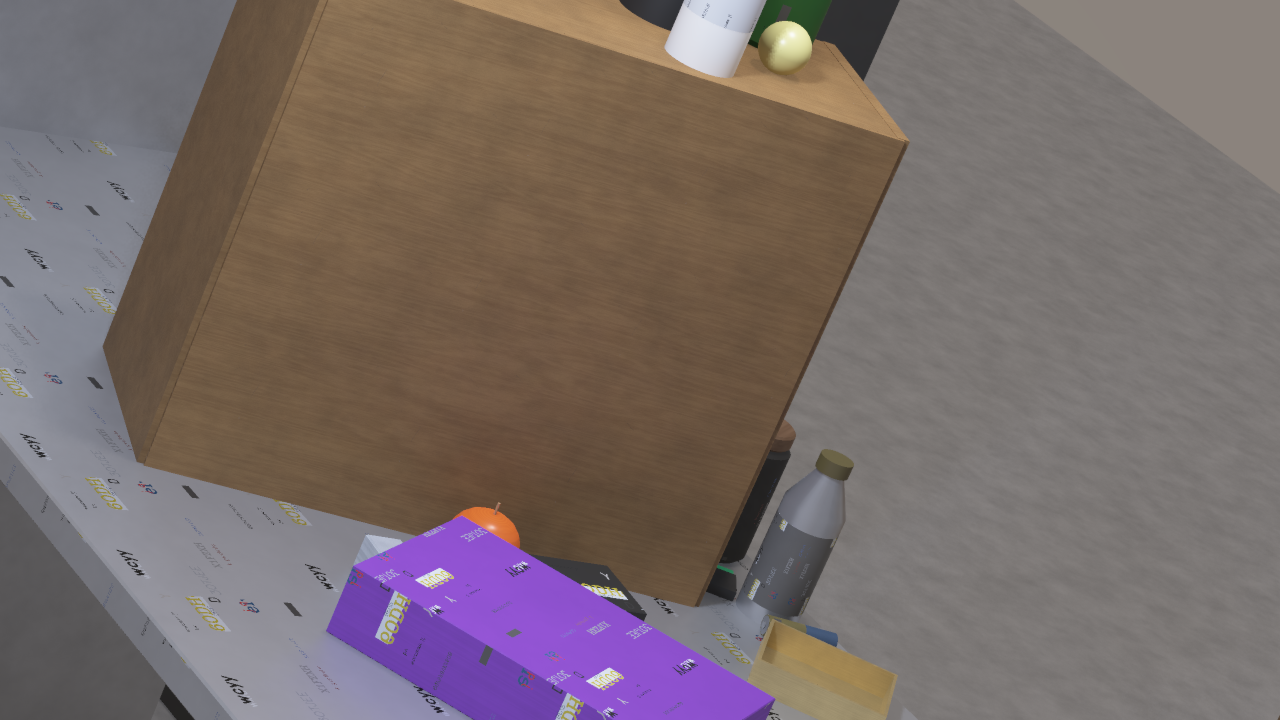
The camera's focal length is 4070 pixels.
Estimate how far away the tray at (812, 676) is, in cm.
337.7
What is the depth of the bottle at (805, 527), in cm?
347.6
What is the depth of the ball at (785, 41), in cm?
330.2
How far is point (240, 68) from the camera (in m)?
3.25
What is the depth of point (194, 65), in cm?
387.9
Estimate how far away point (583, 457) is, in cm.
332.0
